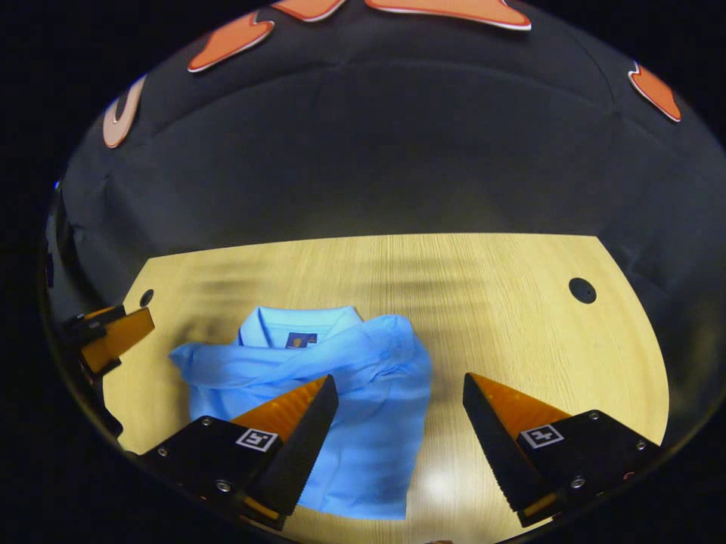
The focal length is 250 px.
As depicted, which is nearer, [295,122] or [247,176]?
[295,122]

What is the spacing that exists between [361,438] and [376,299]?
0.645ft

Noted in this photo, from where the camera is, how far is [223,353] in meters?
0.258

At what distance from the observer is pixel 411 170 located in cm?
28.2

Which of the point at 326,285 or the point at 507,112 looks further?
the point at 326,285

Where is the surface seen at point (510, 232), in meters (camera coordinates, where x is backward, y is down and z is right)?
(-0.380, -0.086, 0.267)

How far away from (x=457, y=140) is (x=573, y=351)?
1.087 feet

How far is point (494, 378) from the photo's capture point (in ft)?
0.678

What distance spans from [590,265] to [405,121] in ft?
1.348

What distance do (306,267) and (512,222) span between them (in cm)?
36.1

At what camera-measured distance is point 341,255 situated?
0.395m

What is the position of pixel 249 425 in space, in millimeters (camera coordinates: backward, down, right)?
(-81, 79, -56)

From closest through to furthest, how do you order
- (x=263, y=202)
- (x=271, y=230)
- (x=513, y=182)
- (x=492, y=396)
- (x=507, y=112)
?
(x=492, y=396) < (x=507, y=112) < (x=513, y=182) < (x=263, y=202) < (x=271, y=230)

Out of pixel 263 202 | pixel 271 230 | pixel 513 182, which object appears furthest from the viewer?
pixel 271 230

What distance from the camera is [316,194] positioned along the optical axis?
32.8 centimetres

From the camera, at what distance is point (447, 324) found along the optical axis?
0.890 ft

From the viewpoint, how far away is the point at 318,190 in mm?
319

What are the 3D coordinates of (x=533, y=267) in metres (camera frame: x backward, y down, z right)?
(-0.315, -0.009, 0.269)

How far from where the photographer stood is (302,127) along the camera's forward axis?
0.224 meters

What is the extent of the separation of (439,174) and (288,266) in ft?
0.925

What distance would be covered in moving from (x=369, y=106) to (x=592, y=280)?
1.448 feet

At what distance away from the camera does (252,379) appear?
0.759 ft

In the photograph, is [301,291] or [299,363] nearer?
[299,363]
